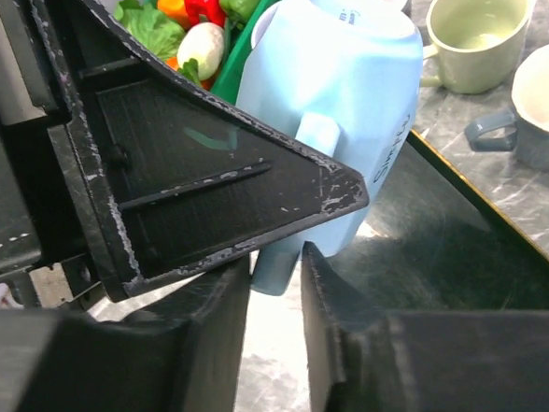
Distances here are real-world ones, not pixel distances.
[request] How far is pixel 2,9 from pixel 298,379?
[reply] 409 mm
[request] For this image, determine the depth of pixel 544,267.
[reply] 324 mm
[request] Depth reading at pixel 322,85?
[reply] 128 mm
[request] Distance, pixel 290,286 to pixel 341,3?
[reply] 344 mm
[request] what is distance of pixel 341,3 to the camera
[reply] 145 mm
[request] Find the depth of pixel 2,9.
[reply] 89 mm
